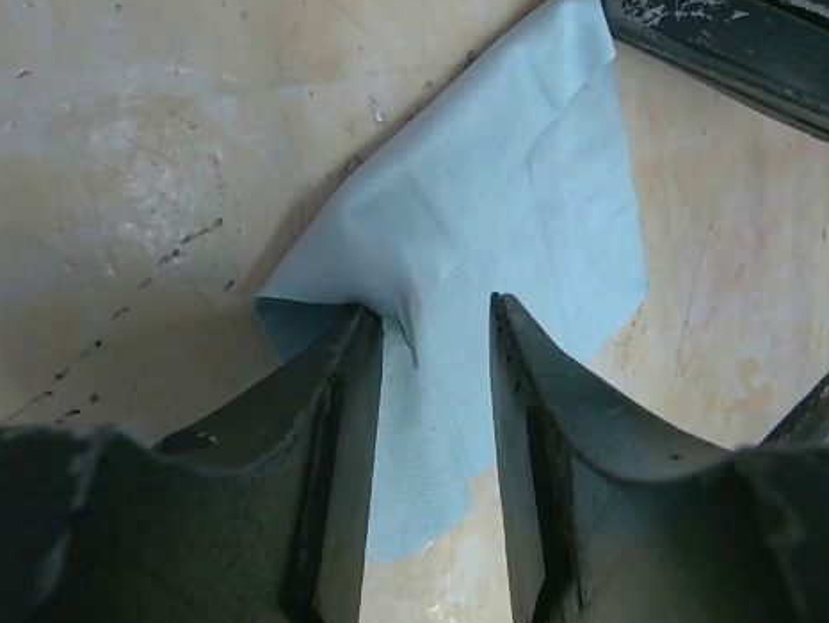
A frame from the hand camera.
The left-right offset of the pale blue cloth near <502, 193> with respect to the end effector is 0.7 inches right.
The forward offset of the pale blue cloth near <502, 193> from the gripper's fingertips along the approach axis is 1.6 inches.
